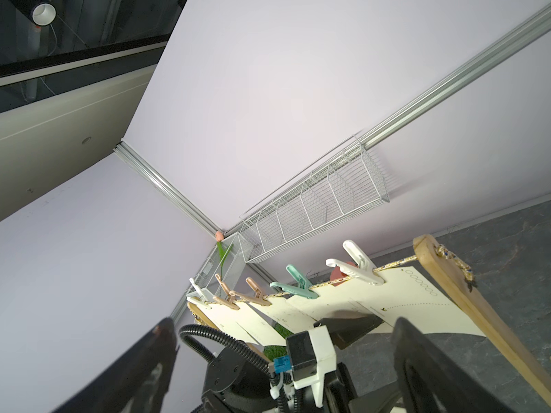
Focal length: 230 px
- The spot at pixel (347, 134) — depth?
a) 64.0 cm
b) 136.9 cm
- a
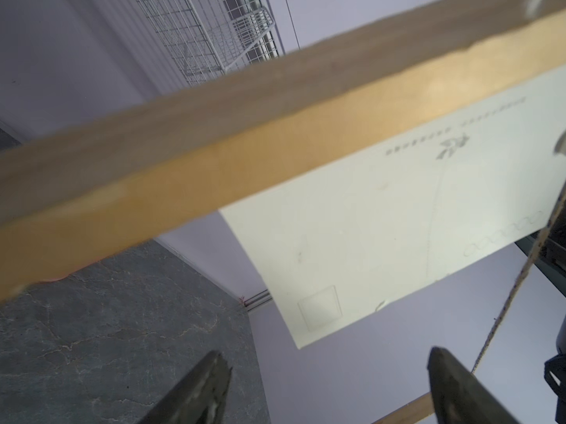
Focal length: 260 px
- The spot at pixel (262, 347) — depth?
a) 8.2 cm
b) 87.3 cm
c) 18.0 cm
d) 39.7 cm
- b
